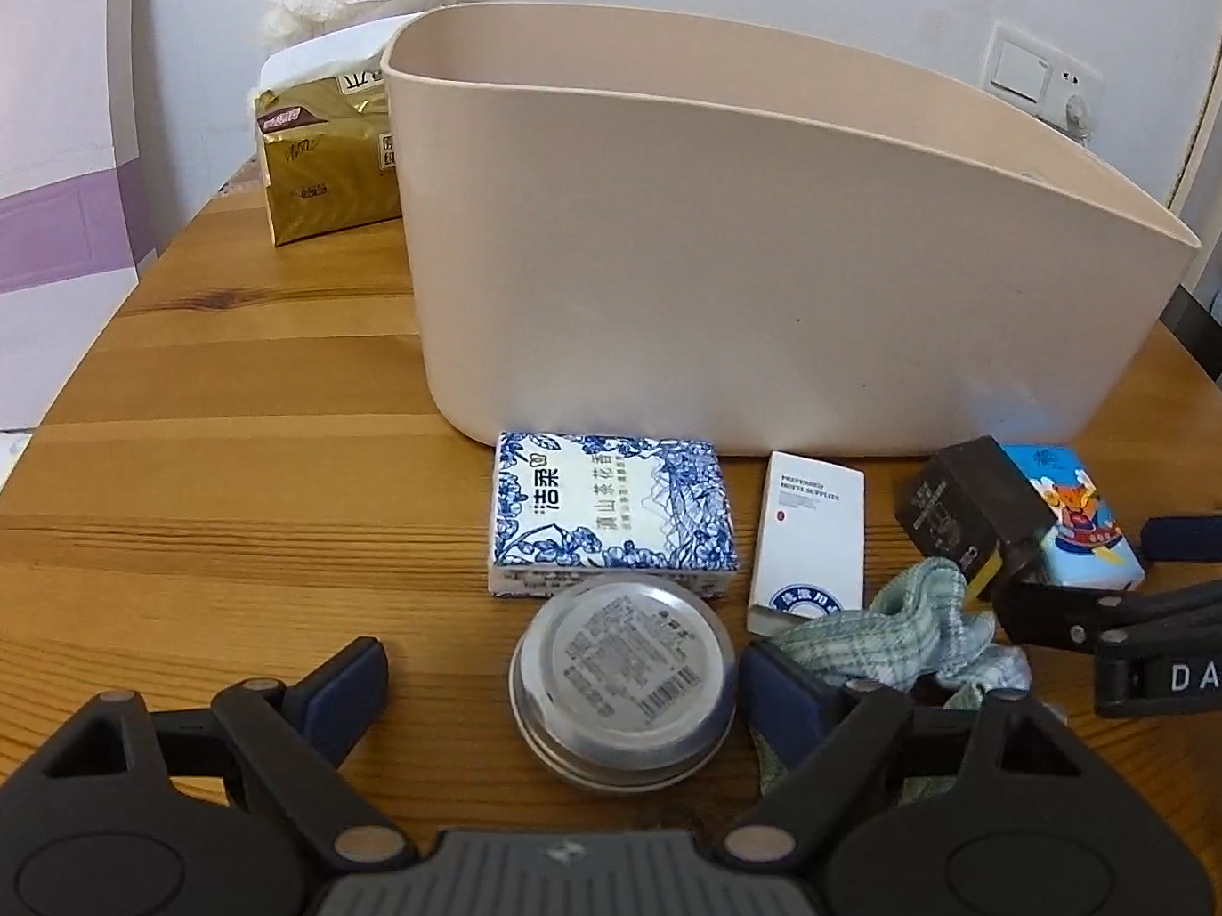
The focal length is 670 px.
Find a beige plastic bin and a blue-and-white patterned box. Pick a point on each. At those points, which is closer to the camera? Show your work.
Beige plastic bin: pixel (743, 266), depth ~ 14.6 cm
Blue-and-white patterned box: pixel (611, 512), depth ~ 17.0 cm
Compare the depths: 14.6 < 17.0
Answer: beige plastic bin
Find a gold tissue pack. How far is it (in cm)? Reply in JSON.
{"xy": [324, 160], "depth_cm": 28.1}
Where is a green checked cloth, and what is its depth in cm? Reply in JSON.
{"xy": [911, 633], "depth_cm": 13.7}
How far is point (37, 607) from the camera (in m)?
0.157
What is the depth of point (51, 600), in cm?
15.9
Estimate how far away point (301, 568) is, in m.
0.177
